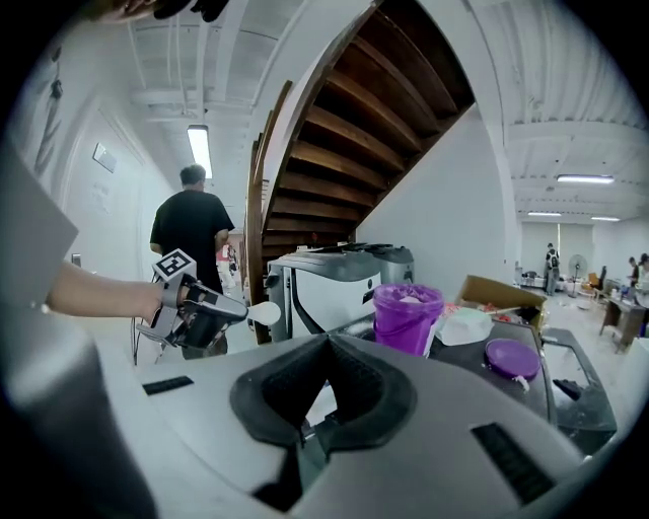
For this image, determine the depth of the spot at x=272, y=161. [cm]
It's 142.7cm away.
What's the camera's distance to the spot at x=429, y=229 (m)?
1.328m or so.
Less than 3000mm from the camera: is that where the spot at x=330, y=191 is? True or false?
true
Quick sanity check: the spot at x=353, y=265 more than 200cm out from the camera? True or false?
false
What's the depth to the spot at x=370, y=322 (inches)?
Around 20.0in.
